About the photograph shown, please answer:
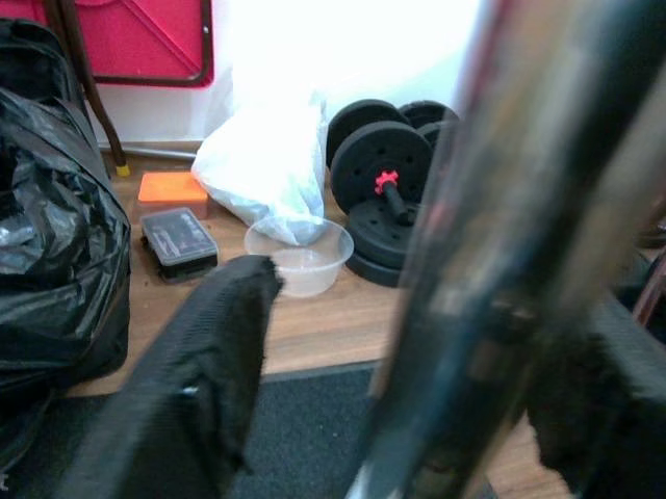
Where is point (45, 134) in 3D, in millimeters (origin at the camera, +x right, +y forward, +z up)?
(-263, 384, 98)

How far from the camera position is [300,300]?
669mm

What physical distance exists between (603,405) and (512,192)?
35 mm

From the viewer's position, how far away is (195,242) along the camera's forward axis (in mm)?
699

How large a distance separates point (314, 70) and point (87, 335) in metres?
0.746

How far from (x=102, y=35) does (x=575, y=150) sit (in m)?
0.859

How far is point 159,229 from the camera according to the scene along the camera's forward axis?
0.722 m

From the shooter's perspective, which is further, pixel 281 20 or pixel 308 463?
pixel 281 20

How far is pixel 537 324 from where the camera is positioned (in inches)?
2.64

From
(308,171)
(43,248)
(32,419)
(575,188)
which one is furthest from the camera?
(308,171)

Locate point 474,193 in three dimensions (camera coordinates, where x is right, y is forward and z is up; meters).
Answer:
(0.021, 0.064, 0.007)

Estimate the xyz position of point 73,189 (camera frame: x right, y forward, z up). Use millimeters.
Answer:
(-224, 363, 46)

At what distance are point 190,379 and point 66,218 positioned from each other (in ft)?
1.042

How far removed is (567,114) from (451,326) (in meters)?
0.037

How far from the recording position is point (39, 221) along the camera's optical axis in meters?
0.299

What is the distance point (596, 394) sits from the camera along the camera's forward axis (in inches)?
2.55

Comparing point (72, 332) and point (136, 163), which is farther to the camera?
point (136, 163)

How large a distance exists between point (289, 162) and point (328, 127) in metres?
0.160

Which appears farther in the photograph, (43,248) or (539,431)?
(43,248)

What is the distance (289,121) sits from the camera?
2.409 ft

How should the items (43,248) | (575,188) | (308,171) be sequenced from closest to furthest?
(575,188) < (43,248) < (308,171)

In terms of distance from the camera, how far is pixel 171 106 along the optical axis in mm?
834

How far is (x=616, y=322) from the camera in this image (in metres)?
0.069
